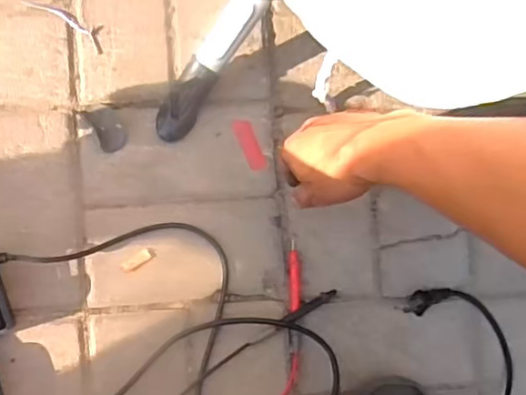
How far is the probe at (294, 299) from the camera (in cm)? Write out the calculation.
Edge pixels: (293, 240), (297, 356)
Real size ≈ 11.6 cm
Apparent size = √((297 − 293)² + (356 − 240)²) = 116 px
Focal length ≈ 570 px
Depth = focal length × real size ÷ apparent size = 570 × 11.6 ÷ 116 = 57.0 cm
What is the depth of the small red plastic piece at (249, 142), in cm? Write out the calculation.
Edge pixels: (239, 120), (261, 170)
Real size ≈ 5.6 cm
Apparent size = √((261 − 239)² + (170 − 120)²) = 55 px
Depth = focal length × real size ÷ apparent size = 570 × 5.6 ÷ 55 = 58.0 cm
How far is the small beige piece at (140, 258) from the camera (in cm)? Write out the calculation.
Edge pixels: (123, 271), (152, 249)
Real size ≈ 3.6 cm
Apparent size = √((152 − 123)² + (271 − 249)²) = 36 px
Depth = focal length × real size ÷ apparent size = 570 × 3.6 ÷ 36 = 57.0 cm
